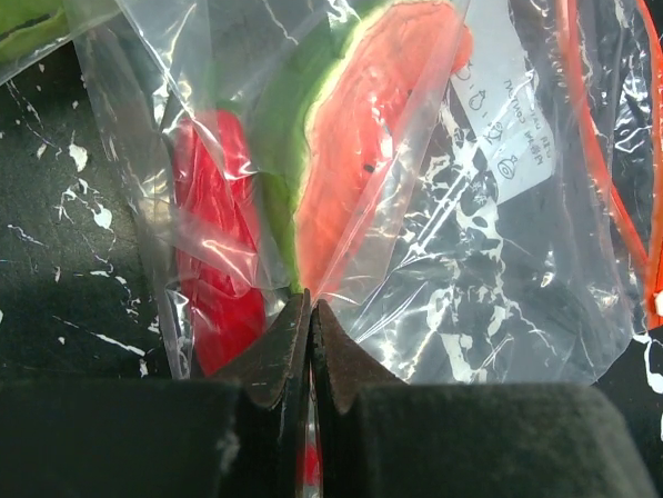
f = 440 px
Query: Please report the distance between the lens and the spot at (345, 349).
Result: approximately 0.097m
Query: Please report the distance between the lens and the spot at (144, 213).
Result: approximately 0.147m
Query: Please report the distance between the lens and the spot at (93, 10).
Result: approximately 0.134m
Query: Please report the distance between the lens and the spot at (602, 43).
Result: approximately 0.263m
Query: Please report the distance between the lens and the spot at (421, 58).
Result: approximately 0.184m
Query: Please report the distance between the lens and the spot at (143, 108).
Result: approximately 0.141m
